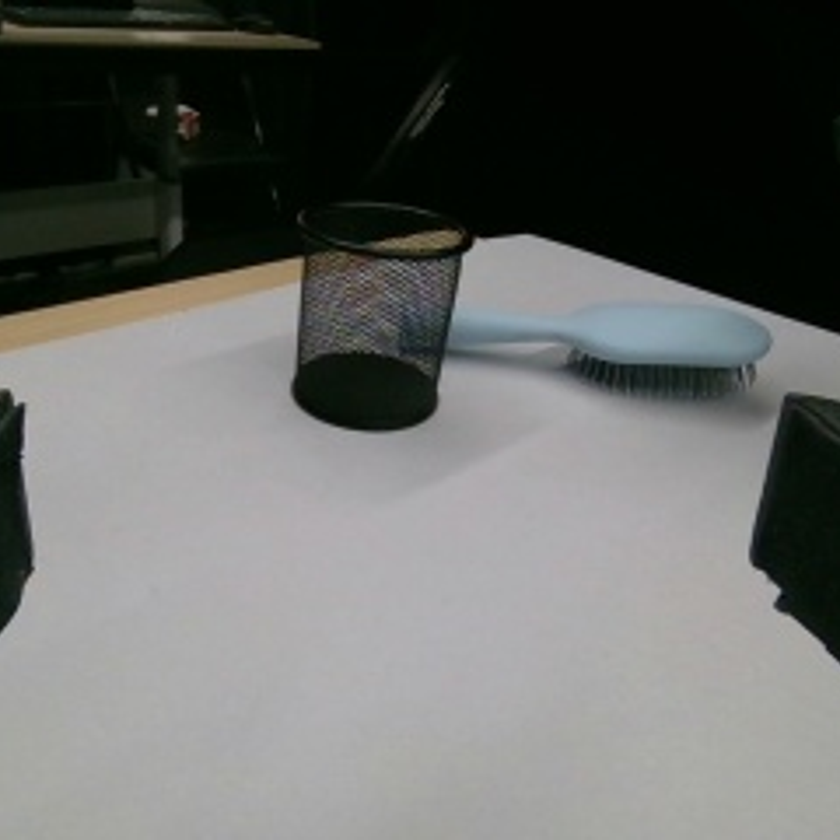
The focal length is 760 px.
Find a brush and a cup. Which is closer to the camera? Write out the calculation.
Brush: at (680, 351), depth ≈ 43.8 cm
Cup: at (355, 372), depth ≈ 38.8 cm
Compare the depths: 38.8 < 43.8
Closer to the camera: cup
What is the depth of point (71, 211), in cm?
174.9
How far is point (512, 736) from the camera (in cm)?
24.4
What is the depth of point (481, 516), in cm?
34.6
